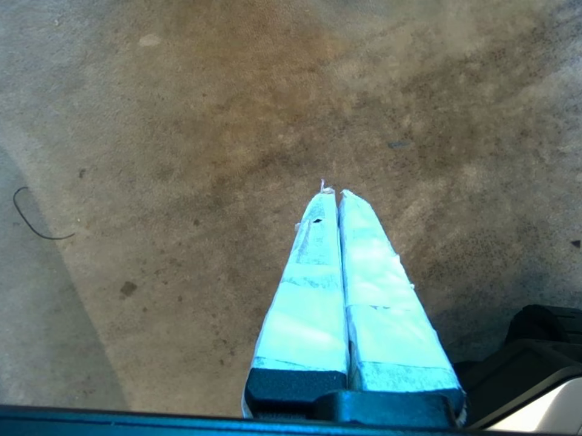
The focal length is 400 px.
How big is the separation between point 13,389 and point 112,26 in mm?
532

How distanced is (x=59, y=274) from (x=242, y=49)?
1.321 feet

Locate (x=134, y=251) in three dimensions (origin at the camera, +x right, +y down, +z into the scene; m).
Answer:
(-0.218, 0.046, 0.548)

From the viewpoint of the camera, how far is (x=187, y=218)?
54.2cm

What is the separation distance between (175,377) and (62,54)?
0.47 m

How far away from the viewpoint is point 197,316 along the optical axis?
0.55 meters

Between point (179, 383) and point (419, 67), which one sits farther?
point (179, 383)

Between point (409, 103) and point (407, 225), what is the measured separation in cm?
16.5

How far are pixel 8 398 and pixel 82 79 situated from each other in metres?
0.47

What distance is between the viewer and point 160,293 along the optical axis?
0.55 meters

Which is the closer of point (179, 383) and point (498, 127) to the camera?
point (498, 127)

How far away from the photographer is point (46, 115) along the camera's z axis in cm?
53.8

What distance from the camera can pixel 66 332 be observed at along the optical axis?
1.834 ft

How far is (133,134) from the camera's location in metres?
0.54

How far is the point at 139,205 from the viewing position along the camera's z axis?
0.54 meters

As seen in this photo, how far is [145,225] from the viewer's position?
54.5 centimetres

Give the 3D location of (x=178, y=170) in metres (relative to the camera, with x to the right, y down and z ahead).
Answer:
(-0.153, -0.065, 0.538)

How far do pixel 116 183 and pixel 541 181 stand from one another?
58.5 cm

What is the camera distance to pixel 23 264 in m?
0.55

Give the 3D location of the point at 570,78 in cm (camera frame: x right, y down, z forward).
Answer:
(37.7, -18.8, 51.7)
